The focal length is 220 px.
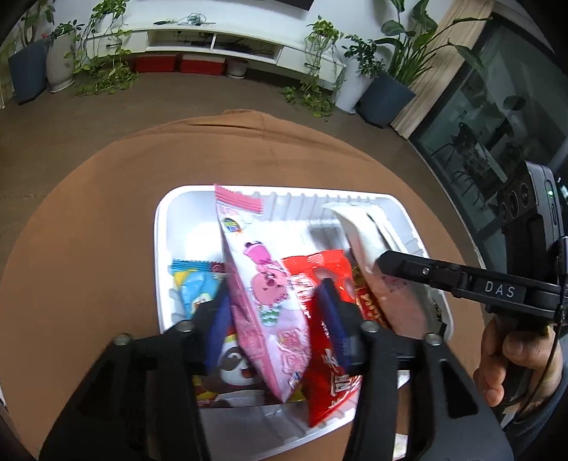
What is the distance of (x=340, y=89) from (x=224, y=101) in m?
1.154

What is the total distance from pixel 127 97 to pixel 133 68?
1.583 feet

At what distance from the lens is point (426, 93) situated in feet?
5.956

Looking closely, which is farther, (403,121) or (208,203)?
(403,121)

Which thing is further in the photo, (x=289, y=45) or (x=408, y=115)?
(x=408, y=115)

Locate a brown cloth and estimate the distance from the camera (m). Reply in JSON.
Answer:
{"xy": [86, 232], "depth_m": 0.158}

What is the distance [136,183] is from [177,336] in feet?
0.681

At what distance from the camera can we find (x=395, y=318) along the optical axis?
168 mm

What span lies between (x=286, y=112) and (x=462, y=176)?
7.668 ft

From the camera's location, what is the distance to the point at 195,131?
0.266m

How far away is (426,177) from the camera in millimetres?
2001

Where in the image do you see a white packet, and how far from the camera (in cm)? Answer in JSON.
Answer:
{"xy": [362, 242], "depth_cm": 18.9}

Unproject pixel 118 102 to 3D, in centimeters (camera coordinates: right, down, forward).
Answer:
(-108.1, -84.6, 96.5)

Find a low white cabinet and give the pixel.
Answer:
(211,30)

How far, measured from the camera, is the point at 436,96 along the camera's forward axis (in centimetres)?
182.6

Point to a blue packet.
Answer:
[197,280]

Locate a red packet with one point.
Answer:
[318, 280]

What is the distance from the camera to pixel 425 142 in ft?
7.773

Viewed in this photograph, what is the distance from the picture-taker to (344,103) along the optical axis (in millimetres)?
1859

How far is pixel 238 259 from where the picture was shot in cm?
11.9

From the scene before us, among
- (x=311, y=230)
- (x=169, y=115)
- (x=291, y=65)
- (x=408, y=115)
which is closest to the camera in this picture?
(x=311, y=230)

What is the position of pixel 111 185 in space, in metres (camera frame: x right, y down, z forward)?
(-0.192, -0.050, 0.188)

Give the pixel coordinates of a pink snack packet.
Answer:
(258, 285)
